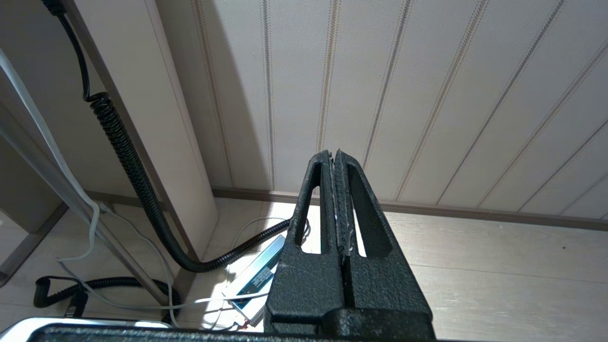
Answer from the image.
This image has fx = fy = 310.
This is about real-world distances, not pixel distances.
- Calculate the distance from the point at (188, 287) to the point at (231, 239).
- Roughly 16.9cm
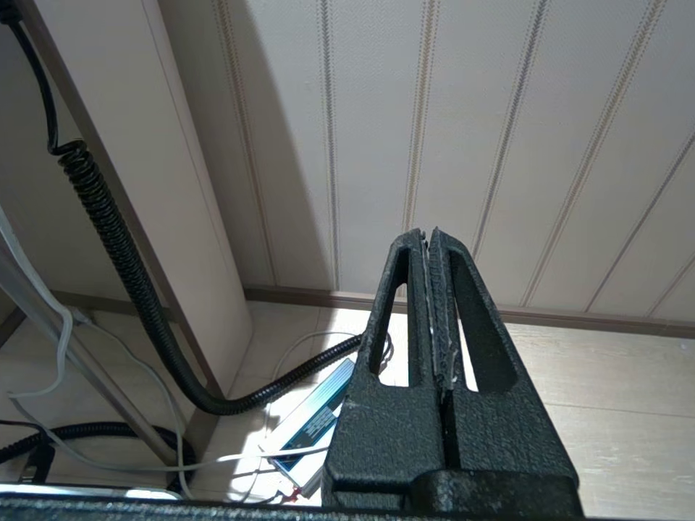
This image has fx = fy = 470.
- Calculate the distance from the point at (370, 23) to the point at (195, 471).
- Roughly 69.9cm
